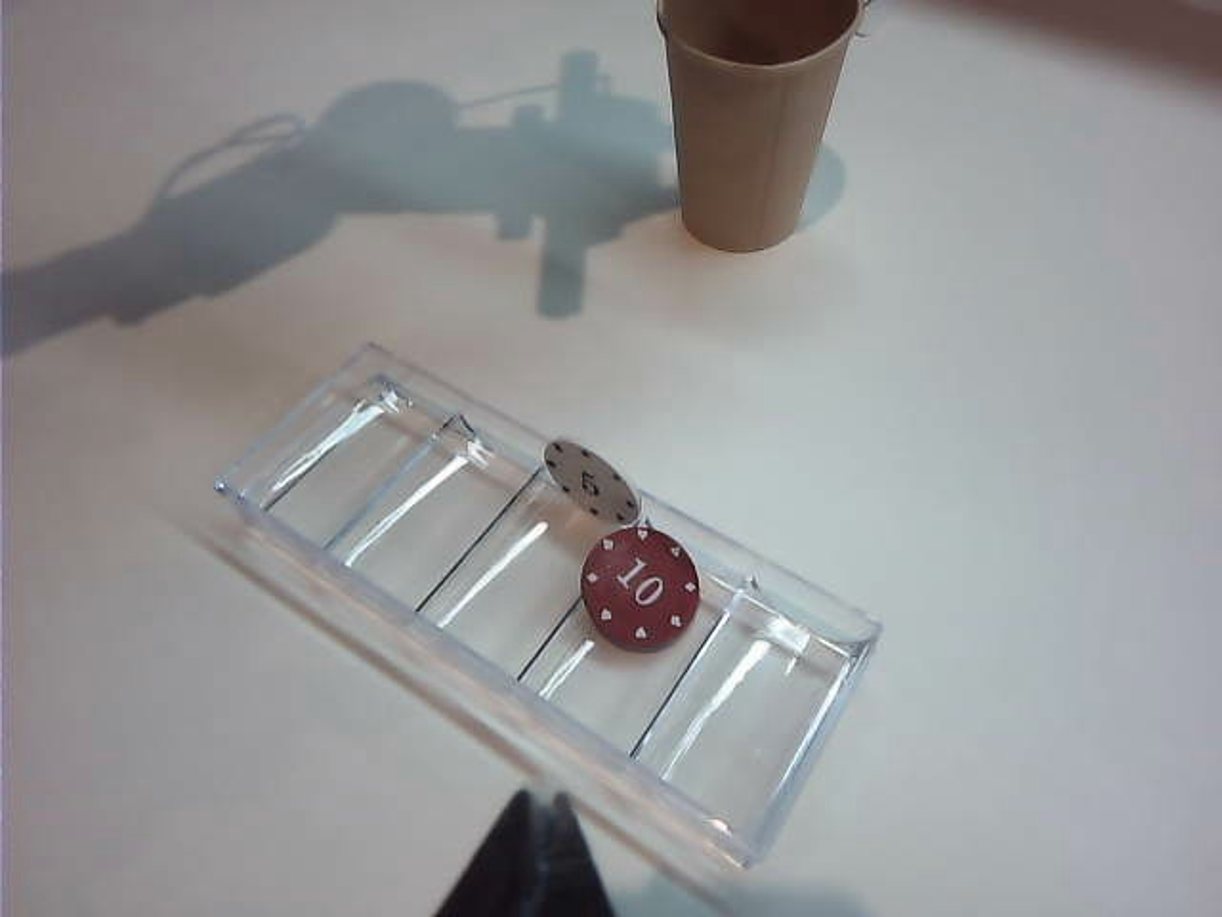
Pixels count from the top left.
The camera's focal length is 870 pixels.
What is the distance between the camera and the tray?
288mm
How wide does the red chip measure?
39mm
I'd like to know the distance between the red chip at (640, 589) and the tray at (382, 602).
87mm
